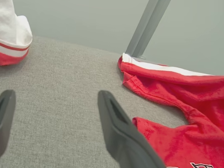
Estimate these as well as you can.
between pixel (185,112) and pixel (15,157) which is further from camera pixel (185,112)
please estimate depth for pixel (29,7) around 64.4 centimetres
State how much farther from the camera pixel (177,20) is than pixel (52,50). around 43.5 centimetres
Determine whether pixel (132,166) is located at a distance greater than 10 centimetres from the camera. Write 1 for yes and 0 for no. 0
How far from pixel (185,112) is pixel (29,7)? around 57.1 centimetres
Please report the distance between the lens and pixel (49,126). around 21.8 centimetres
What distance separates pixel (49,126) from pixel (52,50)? around 18.9 centimetres
